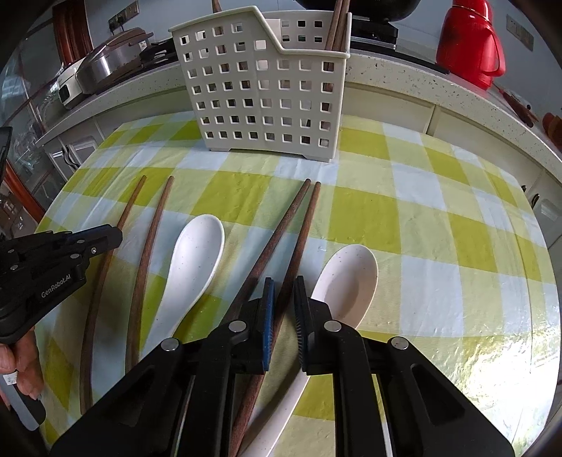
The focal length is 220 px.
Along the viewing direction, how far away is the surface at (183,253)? 13.4 centimetres
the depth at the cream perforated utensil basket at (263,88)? 14.9 centimetres
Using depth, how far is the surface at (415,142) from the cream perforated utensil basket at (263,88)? 20.4 centimetres
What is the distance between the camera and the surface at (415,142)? 22.6 centimetres
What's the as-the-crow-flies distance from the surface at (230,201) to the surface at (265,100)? 9.3 centimetres
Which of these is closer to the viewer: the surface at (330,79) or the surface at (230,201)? the surface at (330,79)
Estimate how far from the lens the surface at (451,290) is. 12.0 centimetres
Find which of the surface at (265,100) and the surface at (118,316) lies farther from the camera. the surface at (265,100)
